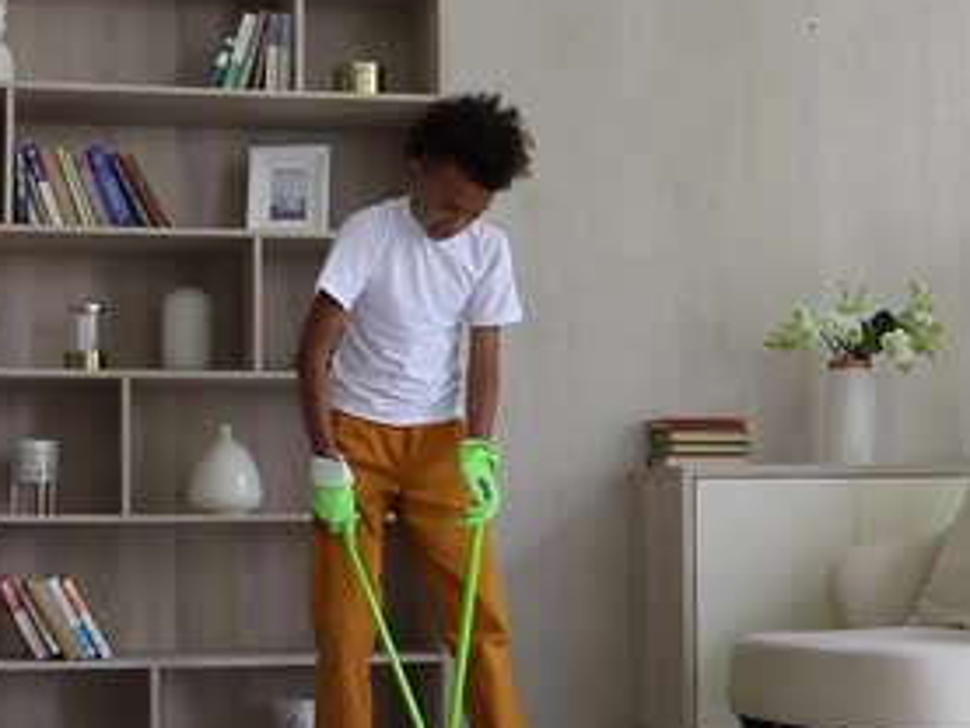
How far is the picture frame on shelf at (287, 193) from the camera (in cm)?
500.0
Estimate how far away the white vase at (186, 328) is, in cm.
488.7
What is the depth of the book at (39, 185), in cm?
480.9
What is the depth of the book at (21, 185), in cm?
480.1
